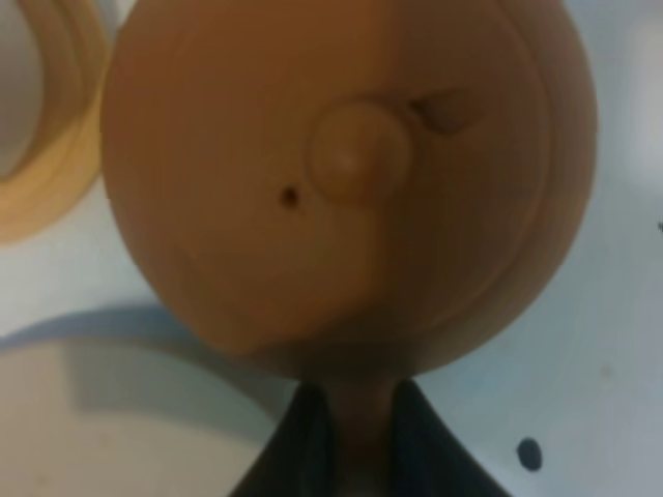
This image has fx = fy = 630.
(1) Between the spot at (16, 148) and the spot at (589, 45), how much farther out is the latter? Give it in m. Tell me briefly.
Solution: The spot at (589, 45) is farther from the camera than the spot at (16, 148) by 0.032 meters.
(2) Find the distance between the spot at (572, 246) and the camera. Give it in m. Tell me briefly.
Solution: From the lens, the spot at (572, 246) is about 0.167 meters away.
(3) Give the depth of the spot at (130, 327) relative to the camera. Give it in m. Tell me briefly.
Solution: The camera is separated from the spot at (130, 327) by 0.151 meters.
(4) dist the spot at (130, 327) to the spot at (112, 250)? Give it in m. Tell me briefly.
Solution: The real-world distance between the spot at (130, 327) and the spot at (112, 250) is approximately 0.019 meters.
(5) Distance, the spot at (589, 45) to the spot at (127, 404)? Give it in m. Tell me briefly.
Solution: The distance separating the spot at (589, 45) and the spot at (127, 404) is roughly 0.145 meters.
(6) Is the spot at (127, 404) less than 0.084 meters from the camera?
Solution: no
